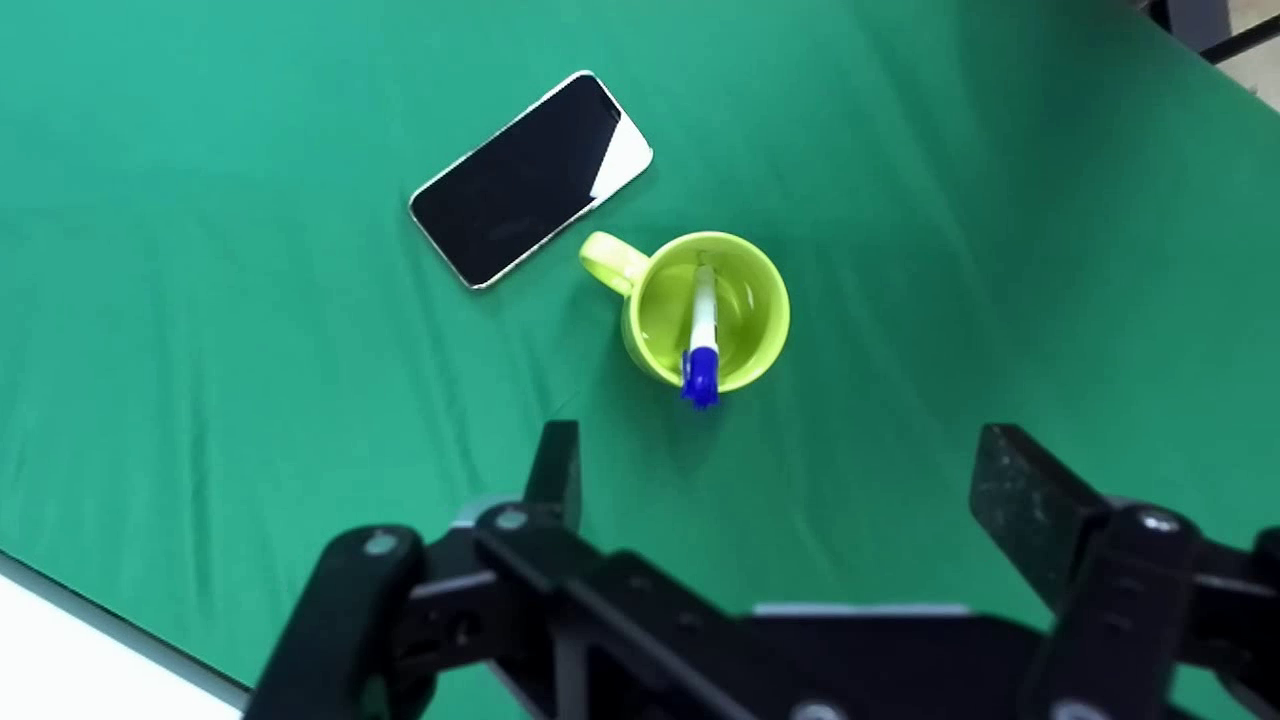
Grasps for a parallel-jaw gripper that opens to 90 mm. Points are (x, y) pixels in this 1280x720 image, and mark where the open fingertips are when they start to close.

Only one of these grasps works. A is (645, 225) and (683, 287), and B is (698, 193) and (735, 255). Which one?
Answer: A

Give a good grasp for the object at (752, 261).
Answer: [[677, 226], [788, 336]]

